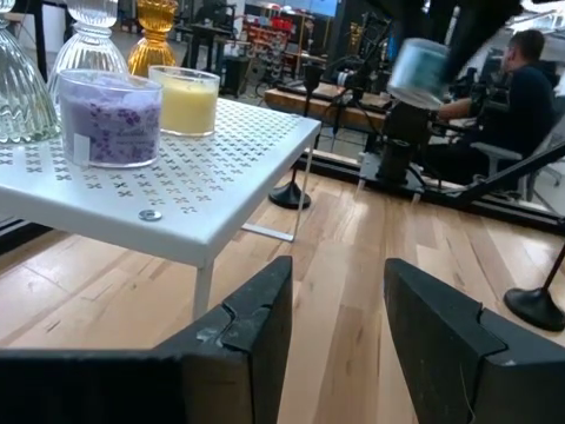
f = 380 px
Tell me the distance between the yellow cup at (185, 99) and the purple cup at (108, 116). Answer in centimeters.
9.4 centimetres
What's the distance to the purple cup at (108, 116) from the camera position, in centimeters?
21.4 centimetres
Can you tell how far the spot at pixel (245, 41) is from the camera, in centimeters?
324.0 centimetres
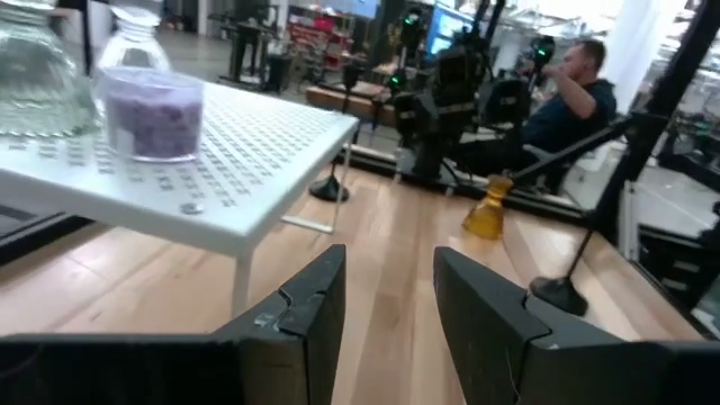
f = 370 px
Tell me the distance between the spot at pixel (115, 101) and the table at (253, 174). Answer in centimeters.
8.2 centimetres
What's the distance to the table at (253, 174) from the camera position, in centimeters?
22.5 centimetres
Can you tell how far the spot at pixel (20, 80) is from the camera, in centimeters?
18.7 centimetres
